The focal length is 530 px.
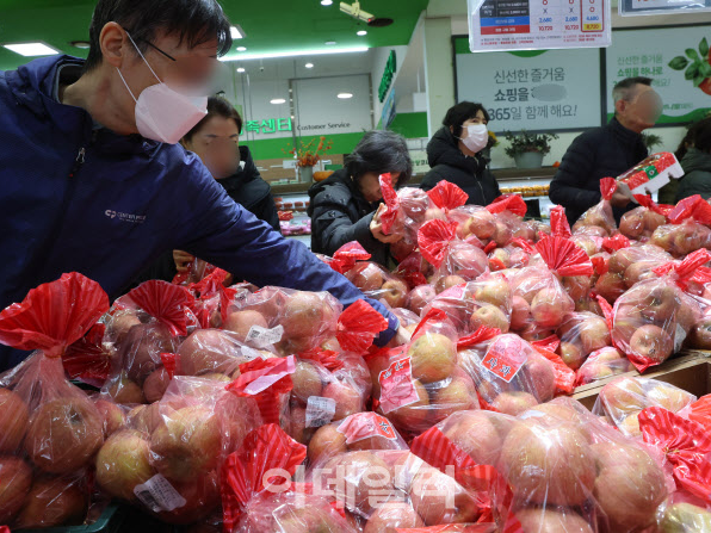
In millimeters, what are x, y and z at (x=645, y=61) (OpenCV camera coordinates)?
(3605, -2546, 6566)

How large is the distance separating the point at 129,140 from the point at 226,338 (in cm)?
56

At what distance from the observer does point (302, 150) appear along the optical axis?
11.1 metres

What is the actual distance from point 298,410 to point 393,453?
0.82 feet

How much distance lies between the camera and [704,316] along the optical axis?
68.1 inches

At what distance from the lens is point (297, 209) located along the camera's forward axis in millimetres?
5600

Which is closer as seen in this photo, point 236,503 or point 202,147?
point 236,503

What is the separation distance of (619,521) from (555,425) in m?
0.17

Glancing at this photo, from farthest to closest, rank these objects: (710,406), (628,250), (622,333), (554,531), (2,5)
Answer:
(2,5), (628,250), (622,333), (710,406), (554,531)

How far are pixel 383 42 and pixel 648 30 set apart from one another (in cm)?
344

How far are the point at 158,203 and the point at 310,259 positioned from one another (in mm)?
457

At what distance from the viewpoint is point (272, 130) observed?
12493mm

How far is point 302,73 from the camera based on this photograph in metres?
12.3

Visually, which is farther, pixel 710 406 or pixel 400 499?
pixel 710 406

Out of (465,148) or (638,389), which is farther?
(465,148)

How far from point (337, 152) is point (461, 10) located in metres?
6.53

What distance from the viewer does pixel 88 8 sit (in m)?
5.86

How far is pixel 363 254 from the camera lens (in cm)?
188

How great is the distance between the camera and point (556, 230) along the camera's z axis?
2.22 meters

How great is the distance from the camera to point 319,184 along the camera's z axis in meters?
2.73

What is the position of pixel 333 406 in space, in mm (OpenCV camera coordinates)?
(-48, 303, 1150)

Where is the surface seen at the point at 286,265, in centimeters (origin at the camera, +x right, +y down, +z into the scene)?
(-20, 0, 157)

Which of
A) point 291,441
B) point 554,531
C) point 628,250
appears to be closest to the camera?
point 554,531
